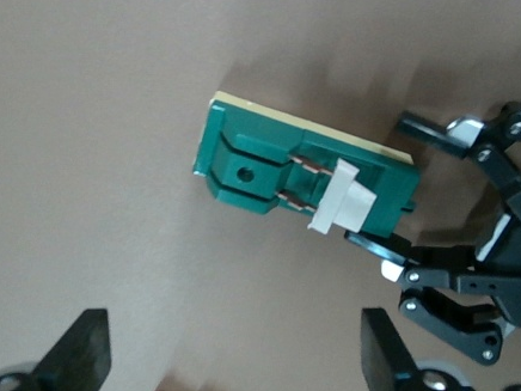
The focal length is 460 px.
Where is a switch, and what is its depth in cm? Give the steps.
Pixel: (290, 173)
Edge pixels: (202, 139), (410, 209)
Span in pixels = sqrt((410 - 202)^2 + (209 - 139)^2) = 219 px
Real span: about 11.9 cm
Depth = focal length * real span / span in pixels = 460 * 11.9 / 219 = 25.0 cm
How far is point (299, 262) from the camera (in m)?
0.301
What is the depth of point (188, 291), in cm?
31.9
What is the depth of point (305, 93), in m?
0.256
